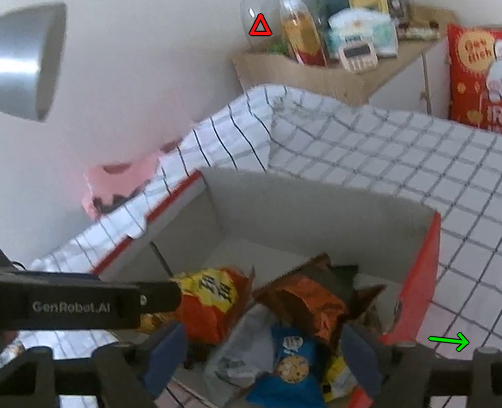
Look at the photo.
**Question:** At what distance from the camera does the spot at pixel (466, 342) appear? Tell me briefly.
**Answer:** I'd say 9.9 inches.

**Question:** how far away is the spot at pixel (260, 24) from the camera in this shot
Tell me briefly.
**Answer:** Close to 26.0 inches.

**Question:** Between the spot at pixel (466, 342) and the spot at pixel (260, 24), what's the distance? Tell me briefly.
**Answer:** About 24.7 inches, straight-line.

